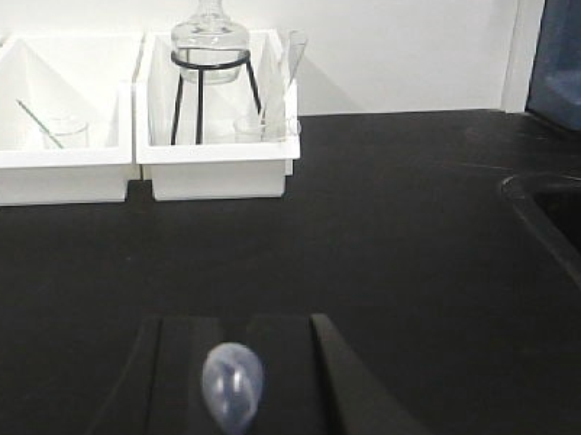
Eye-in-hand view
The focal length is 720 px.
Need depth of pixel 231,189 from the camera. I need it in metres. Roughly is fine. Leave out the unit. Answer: 0.70
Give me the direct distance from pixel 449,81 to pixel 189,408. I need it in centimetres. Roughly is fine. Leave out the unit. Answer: 85
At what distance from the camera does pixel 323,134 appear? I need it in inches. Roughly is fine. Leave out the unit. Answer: 33
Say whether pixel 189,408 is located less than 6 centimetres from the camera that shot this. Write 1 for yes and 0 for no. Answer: 0
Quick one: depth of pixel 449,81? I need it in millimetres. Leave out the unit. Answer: 896
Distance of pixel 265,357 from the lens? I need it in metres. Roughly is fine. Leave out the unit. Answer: 0.11
